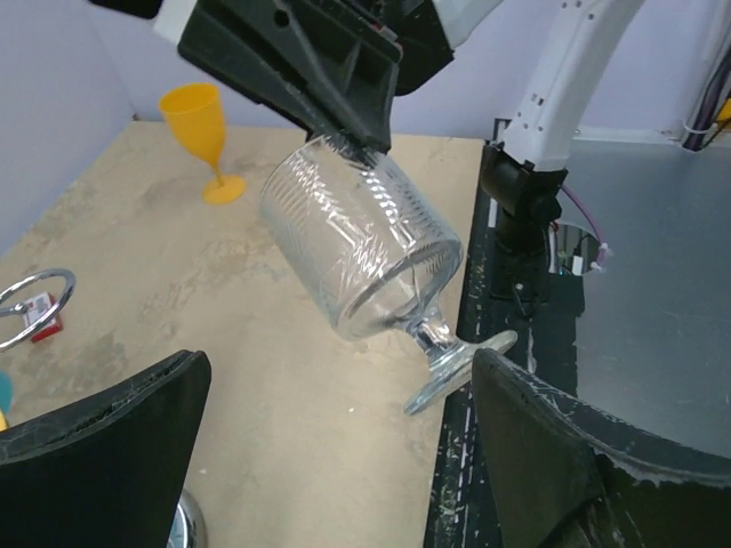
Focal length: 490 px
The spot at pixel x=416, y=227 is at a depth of 19.4 cm.
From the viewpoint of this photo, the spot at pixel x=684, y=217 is 66.2 cm away.
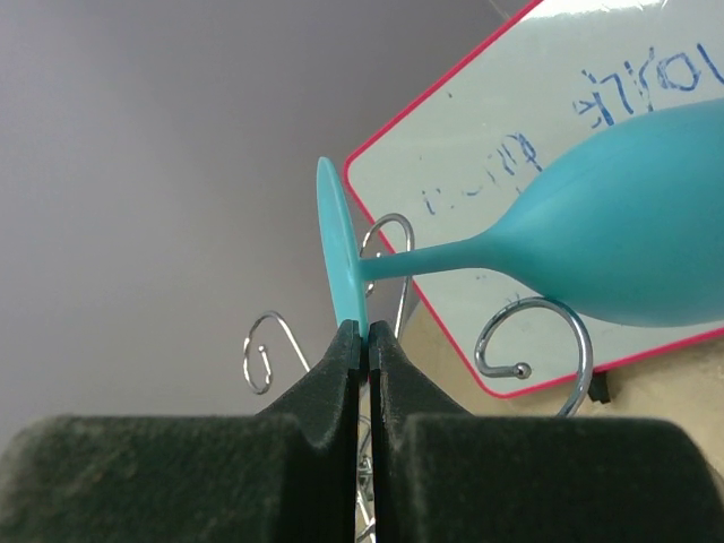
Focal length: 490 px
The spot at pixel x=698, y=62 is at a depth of 32.5 cm.
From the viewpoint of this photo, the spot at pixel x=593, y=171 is 15.5 cm away.
